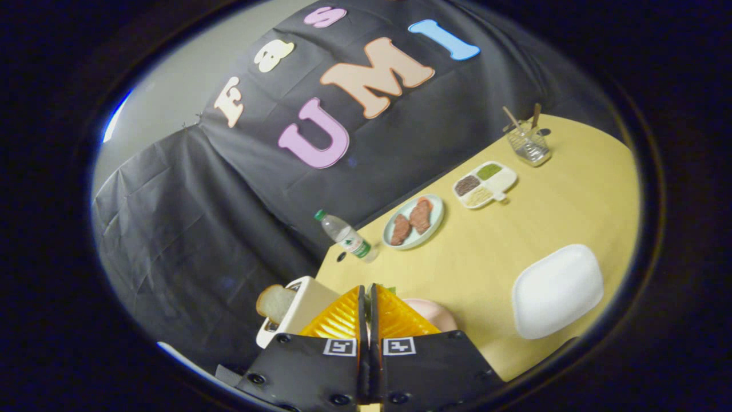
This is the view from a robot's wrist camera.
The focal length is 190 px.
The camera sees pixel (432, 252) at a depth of 40.1 centimetres.
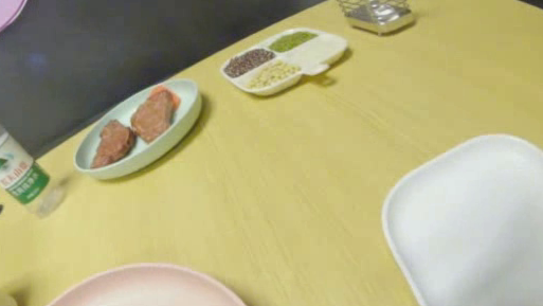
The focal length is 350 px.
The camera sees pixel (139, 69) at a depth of 71.3 centimetres.
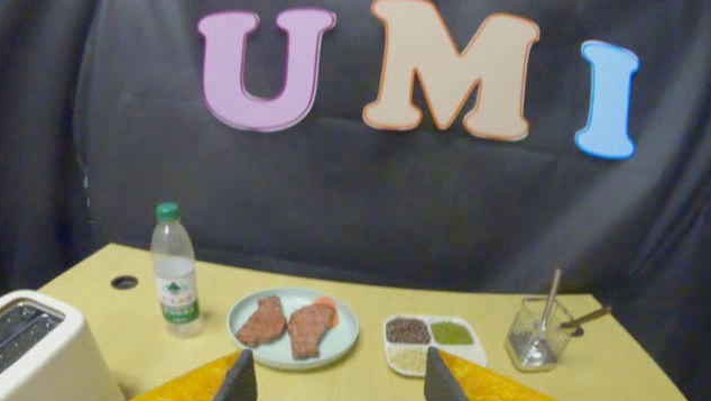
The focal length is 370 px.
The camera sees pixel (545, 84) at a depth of 71.7 centimetres.
